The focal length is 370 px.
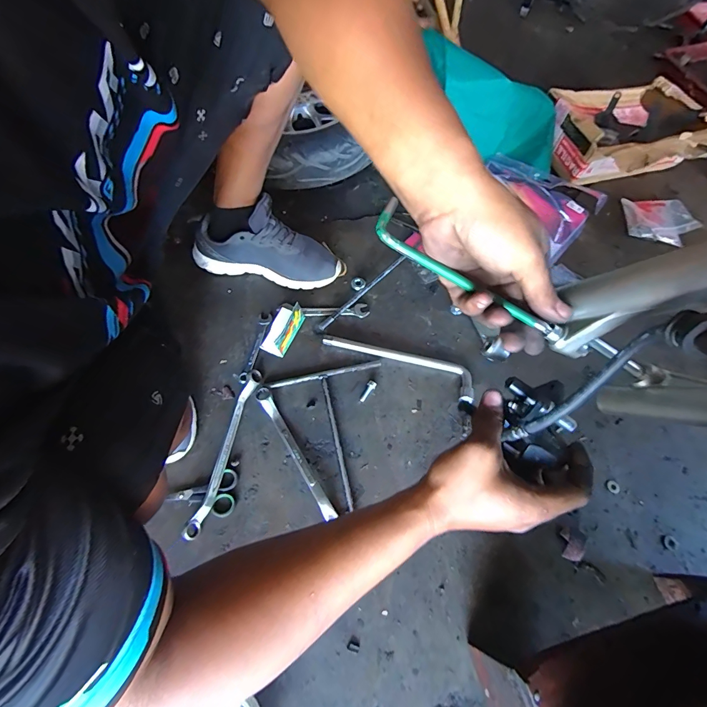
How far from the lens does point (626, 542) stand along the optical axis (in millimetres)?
515

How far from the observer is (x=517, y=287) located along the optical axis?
295 mm

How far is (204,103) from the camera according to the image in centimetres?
40.7

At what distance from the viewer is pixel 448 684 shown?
43.5 cm

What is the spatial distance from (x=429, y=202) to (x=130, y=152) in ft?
0.730

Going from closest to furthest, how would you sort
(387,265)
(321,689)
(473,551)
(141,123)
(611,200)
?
1. (141,123)
2. (321,689)
3. (473,551)
4. (387,265)
5. (611,200)

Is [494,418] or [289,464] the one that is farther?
[289,464]

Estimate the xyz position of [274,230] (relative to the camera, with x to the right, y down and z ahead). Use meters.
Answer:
(-0.137, -0.213, 0.639)

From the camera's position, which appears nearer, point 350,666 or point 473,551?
point 350,666

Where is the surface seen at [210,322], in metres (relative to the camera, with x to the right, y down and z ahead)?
(-0.255, -0.055, 0.659)

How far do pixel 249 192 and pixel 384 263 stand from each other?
276mm

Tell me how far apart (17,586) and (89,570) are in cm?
2.8

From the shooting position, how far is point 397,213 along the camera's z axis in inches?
30.92

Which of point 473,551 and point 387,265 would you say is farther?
point 387,265

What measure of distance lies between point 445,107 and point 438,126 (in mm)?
15

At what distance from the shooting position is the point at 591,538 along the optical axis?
0.515m

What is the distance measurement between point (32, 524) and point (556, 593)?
57.3cm

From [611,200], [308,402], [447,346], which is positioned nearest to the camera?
[308,402]

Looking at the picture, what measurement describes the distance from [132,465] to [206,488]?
0.332 meters

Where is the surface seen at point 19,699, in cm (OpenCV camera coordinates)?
(-15.2, 15.7, 16.8)

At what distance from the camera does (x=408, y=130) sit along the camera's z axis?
25.4 cm

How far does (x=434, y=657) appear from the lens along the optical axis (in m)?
0.445

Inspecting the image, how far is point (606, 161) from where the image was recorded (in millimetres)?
840
